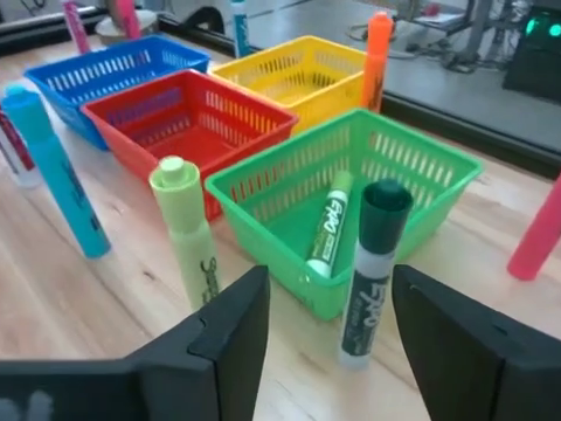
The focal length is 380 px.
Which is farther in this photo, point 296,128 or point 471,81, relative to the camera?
point 471,81

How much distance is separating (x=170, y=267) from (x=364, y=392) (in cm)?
14.9

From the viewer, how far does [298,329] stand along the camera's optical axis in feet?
0.740

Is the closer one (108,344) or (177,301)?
(108,344)

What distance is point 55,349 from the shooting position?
220mm

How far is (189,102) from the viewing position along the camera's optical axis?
38.4cm

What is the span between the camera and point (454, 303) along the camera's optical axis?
0.078 meters

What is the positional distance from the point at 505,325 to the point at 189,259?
125mm

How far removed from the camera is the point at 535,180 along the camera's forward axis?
0.326m

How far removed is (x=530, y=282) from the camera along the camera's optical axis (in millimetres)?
245

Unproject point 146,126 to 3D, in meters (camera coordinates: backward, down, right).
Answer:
(-0.364, -0.079, -0.127)

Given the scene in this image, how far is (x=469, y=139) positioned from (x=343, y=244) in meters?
0.196

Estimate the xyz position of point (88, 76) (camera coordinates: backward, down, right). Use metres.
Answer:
(-0.418, -0.146, -0.210)

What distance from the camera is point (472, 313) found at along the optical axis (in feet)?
0.237

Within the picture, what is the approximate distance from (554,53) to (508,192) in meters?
2.537

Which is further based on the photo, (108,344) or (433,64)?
(433,64)

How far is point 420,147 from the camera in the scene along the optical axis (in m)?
0.276
